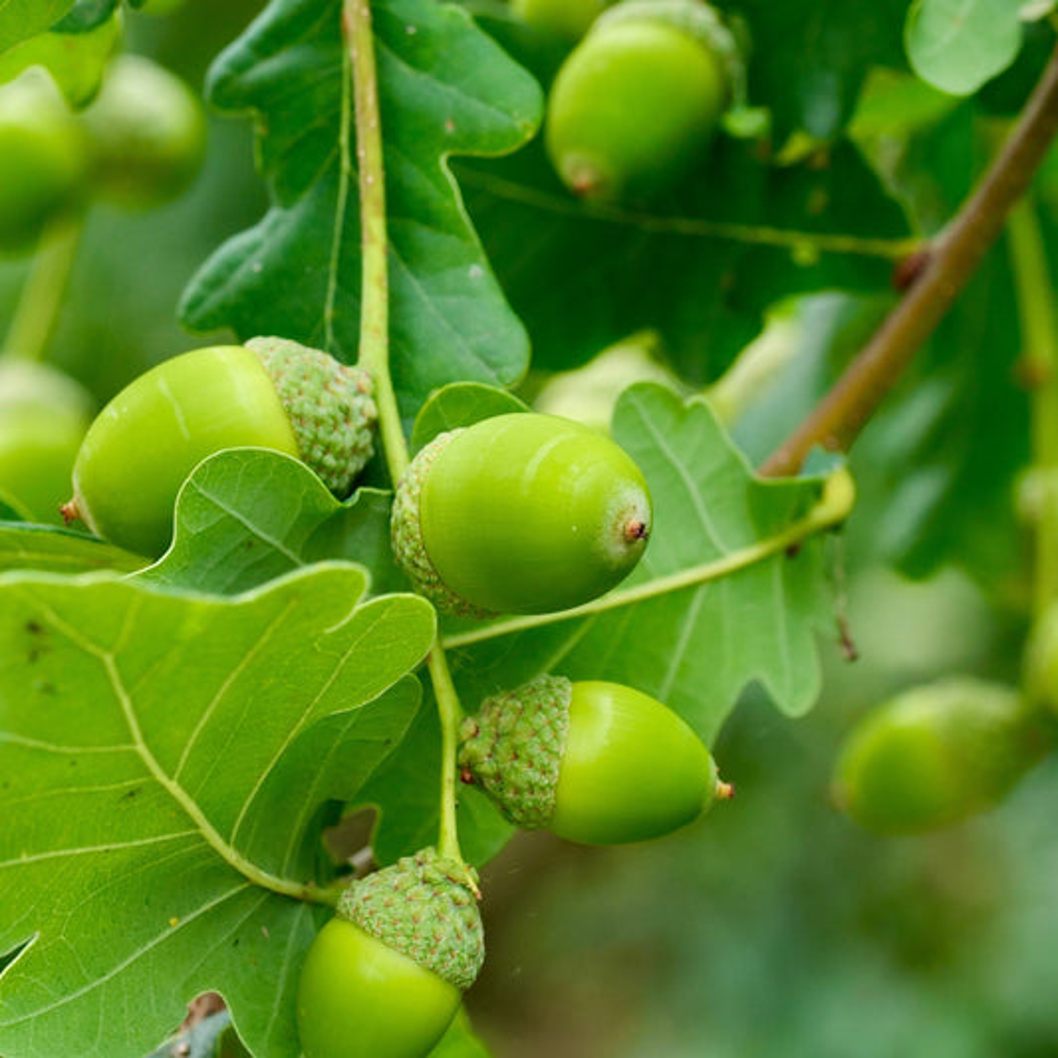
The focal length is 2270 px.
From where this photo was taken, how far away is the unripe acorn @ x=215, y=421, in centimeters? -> That's 16.4 centimeters.
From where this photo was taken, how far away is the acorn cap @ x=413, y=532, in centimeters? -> That's 16.3 centimeters.
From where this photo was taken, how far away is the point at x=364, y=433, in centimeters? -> That's 17.3 centimeters.
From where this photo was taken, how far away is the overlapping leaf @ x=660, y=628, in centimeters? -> That's 19.0 centimeters.
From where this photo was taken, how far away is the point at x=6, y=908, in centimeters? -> That's 15.3 centimeters.
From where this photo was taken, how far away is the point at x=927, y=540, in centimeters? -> That's 28.5 centimeters.
